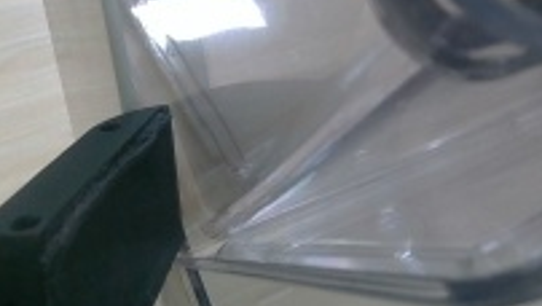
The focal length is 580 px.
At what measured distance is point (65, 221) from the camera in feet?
0.240

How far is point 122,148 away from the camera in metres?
0.088

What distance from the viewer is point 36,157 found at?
0.947 feet

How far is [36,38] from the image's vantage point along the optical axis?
347 millimetres

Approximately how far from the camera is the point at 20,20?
14.08 inches

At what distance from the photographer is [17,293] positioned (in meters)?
0.071

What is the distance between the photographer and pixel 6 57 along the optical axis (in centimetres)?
33.3

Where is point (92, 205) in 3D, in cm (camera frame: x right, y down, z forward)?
(-2.2, 0.6, 7.7)

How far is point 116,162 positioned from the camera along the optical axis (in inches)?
3.35

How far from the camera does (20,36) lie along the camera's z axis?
13.67 inches
